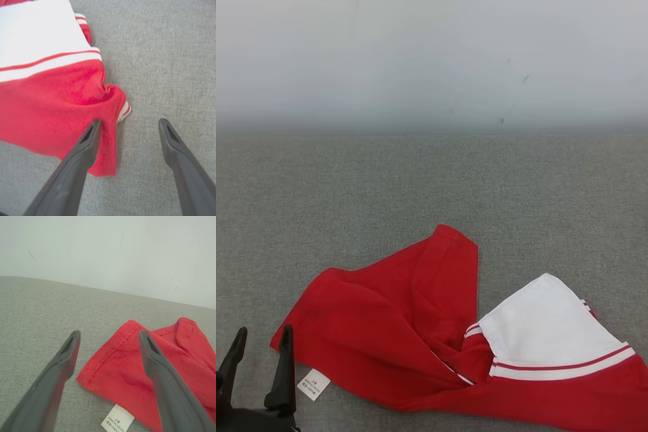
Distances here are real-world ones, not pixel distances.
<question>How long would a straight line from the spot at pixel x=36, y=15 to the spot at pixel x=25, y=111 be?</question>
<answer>about 10.2 cm</answer>
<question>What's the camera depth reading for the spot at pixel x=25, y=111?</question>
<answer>about 12.9 cm</answer>
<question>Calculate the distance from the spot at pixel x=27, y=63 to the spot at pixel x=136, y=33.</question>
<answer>about 10.7 cm</answer>
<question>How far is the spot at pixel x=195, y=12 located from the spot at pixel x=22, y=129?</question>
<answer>about 20.0 cm</answer>
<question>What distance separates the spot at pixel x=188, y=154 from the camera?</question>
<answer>about 7.2 cm</answer>
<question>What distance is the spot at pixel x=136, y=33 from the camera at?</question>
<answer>about 15.3 cm</answer>
